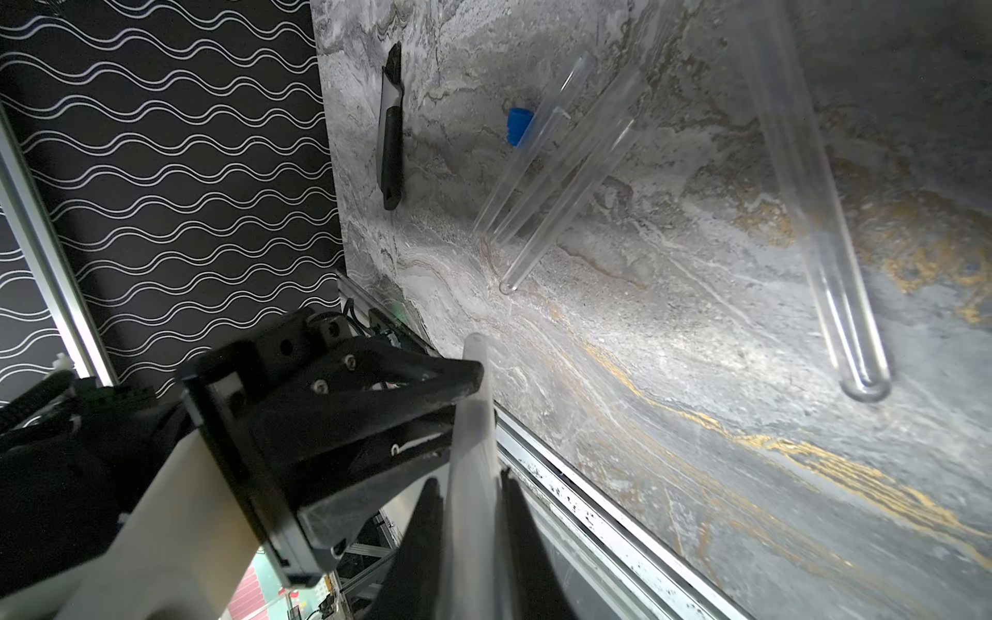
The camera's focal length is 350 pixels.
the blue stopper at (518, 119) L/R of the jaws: Right
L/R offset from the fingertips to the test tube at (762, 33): Right: 11.1 cm
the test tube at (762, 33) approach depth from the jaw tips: 10.6 cm
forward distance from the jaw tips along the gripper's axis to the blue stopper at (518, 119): 20.5 cm
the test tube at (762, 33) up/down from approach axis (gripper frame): Up: 11.6 cm
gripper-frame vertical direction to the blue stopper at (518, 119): Up
